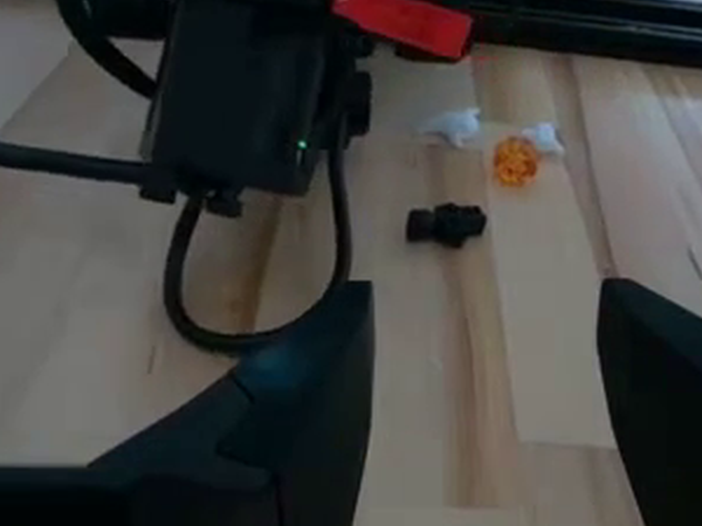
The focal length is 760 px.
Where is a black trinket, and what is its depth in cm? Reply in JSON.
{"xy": [443, 225], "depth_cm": 32.4}
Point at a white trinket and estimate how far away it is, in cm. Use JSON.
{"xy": [452, 127], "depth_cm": 40.7}
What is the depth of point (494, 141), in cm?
40.0
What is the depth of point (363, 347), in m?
0.09
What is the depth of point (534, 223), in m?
0.35
